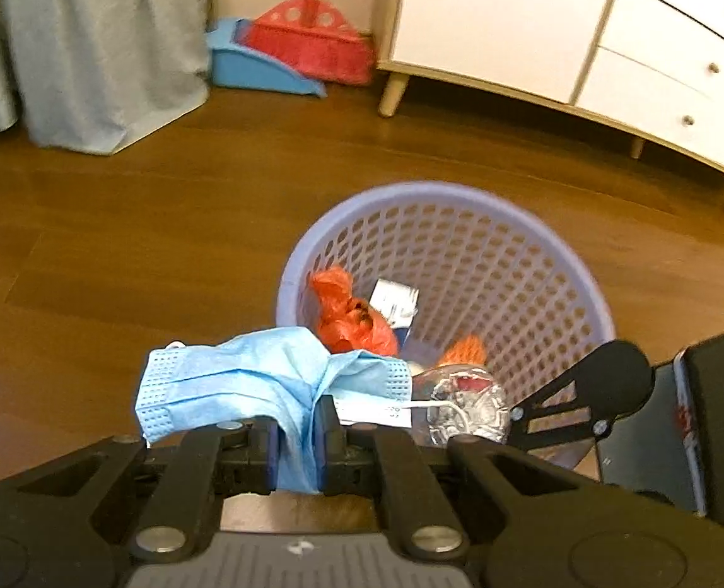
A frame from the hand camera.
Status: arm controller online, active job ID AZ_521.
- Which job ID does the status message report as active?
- The active job ID is AZ_521.
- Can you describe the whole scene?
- A dark gripper holds a light blue face mask near a purple perforated basket that has some rubbish in it. The basket stands on a brown wooden floor. Behind it are a white cabinet with wooden legs, a blue dustpan with a red item beside it, and a greyish curtain-like fabric.
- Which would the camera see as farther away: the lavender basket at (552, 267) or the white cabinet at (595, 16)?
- The white cabinet
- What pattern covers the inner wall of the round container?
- A grid of small holes
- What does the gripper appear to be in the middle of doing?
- It appears to be dropping a used face mask into a waste basket.
